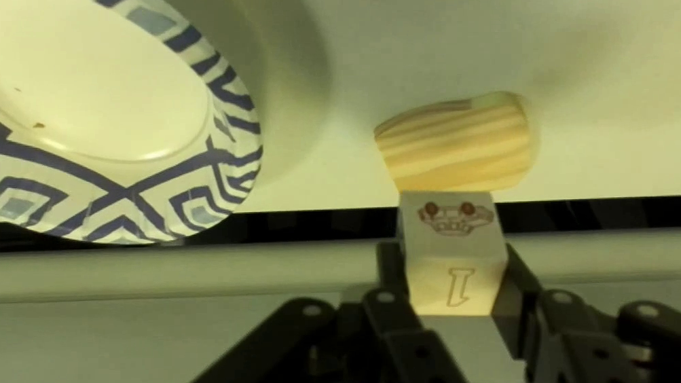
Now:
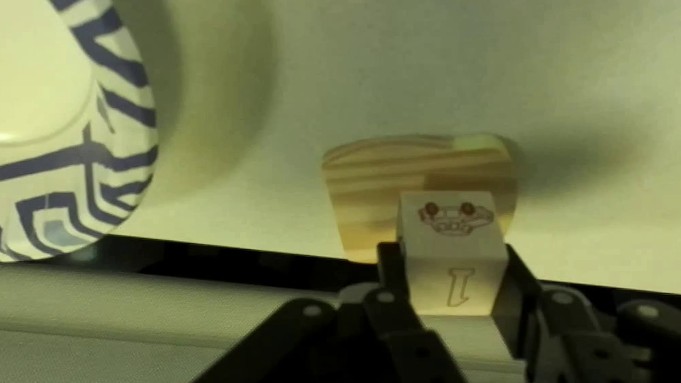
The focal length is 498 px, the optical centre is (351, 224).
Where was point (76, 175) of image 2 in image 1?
[207, 173]
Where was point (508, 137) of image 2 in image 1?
[513, 91]
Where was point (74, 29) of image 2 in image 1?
[209, 84]
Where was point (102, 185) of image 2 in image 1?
[228, 177]
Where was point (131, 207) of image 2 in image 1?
[248, 189]
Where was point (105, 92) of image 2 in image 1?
[228, 117]
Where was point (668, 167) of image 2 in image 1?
[653, 92]
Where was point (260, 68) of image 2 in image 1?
[320, 76]
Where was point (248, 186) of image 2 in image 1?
[322, 161]
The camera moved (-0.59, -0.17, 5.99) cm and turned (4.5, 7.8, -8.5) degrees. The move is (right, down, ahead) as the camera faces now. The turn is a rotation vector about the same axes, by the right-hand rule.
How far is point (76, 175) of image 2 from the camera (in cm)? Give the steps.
In image 1: (207, 173)
Lens distortion: small
Without the rotation = (207, 173) rotated by (-4.5, -7.8, 8.5) degrees = (138, 184)
Shift in x = 138 - 76 = 62 px
Pixels from centre = 138 - 351 = -213 px
Depth = (focal length * move right - pixels from centre * move ahead) / shift = (498 * (-0.59) - (-213) * 5.99) / 62 = (-293.82 - (-1275.87)) / 62 = 982.05 / 62 = 15.8 cm
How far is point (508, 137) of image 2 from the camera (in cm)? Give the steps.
In image 1: (513, 91)
Lens distortion: small
Without the rotation = (513, 91) rotated by (-4.5, -7.8, 8.5) degrees = (453, 155)
Shift in x = 453 - 508 = -55 px
Pixels from centre = 453 - 351 = 102 px
Depth = (focal length * move right - pixels from centre * move ahead) / shift = (498 * (-0.59) - 102 * 5.99) / (-55) = (-293.82 - 610.98) / (-55) = -904.8 / (-55) = 16.5 cm
